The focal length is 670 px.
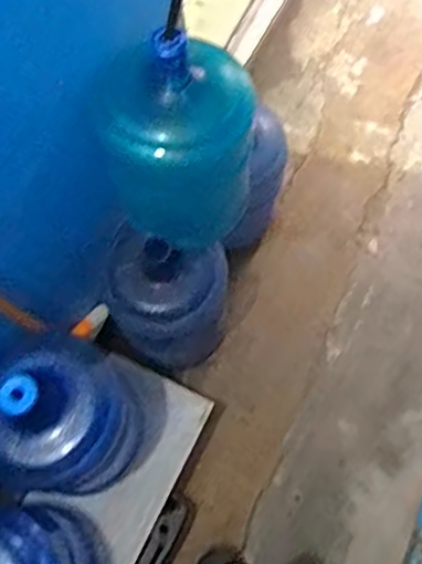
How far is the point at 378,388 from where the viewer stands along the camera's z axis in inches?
65.40

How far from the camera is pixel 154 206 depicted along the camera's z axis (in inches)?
47.23

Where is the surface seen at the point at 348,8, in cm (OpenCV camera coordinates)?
(41.2, -81.9, 192.8)

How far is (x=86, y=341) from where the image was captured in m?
1.52

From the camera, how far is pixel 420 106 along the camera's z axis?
1830 millimetres

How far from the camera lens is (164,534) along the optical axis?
4.641ft

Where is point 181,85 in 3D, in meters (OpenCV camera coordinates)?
(-0.043, -0.291, 0.982)

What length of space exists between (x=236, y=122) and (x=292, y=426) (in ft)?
2.58

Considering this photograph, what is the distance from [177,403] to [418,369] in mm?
620

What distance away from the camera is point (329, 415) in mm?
1541

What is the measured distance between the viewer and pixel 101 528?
1370 millimetres

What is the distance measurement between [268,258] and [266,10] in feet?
2.45

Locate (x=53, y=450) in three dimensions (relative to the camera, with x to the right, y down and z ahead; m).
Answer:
(-0.239, 0.256, 1.087)

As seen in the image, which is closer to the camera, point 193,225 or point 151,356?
point 193,225

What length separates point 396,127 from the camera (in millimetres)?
1818

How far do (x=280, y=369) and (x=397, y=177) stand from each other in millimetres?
615

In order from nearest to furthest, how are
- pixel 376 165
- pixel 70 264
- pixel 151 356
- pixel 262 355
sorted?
pixel 70 264 → pixel 151 356 → pixel 262 355 → pixel 376 165

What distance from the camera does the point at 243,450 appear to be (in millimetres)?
1559

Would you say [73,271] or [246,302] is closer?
[73,271]

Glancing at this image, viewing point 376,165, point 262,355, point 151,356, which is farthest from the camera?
point 376,165

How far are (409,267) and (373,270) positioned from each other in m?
0.09

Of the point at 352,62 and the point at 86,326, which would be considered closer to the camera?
the point at 86,326

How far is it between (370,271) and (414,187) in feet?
0.89
